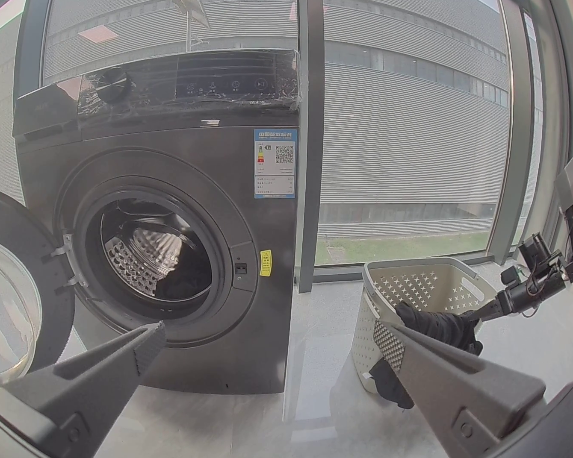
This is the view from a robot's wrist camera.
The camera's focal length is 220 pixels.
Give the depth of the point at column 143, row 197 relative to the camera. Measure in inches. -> 13.1 inches
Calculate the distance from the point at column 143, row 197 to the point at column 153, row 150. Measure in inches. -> 3.3 inches
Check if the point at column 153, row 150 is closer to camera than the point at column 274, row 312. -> Yes
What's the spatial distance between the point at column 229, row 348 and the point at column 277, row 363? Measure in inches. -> 5.3 inches
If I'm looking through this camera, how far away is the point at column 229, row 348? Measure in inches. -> 18.9 inches
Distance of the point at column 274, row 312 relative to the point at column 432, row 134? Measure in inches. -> 45.9 inches
